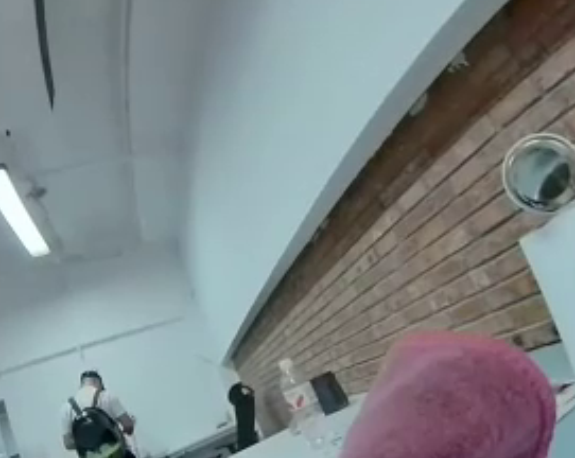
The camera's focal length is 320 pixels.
* **pixel column 247, row 210 z-depth (millimeters):** 1672
* **the pink cloth seen at column 446, row 410 z-depth (millimeters):** 74
* **pixel column 202, row 386 z-depth (millimeters):** 3216
* **pixel column 291, row 166 z-depth (millimeters):** 1193
* **pixel column 565, row 380 z-depth (millimeters):** 291
* **pixel column 472, row 98 z-depth (millimeters):** 659
